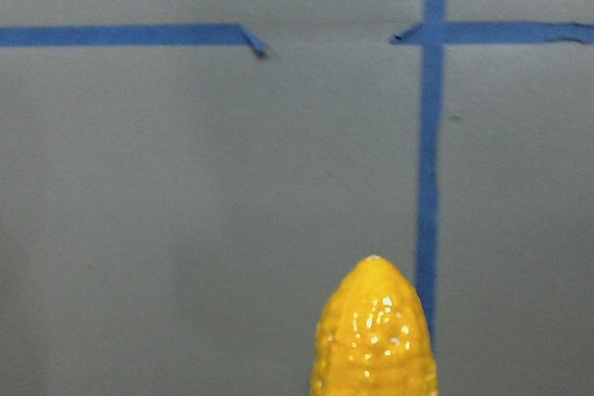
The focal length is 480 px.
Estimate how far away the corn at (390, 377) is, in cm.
13.8
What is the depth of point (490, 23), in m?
0.22
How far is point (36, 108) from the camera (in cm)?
24.4
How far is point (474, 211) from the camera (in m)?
0.22
